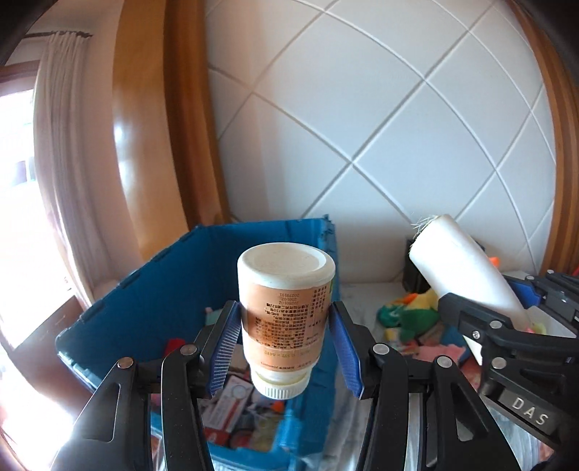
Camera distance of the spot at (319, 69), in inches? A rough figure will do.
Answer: Estimated at 22 in.
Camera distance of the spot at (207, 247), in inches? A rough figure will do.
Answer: Estimated at 27 in.
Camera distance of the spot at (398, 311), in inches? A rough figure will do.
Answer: Estimated at 21 in.
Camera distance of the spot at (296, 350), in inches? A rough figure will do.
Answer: Estimated at 4 in.
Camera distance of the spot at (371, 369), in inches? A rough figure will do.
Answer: Estimated at 3 in.
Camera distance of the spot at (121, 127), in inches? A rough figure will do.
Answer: Estimated at 23 in.
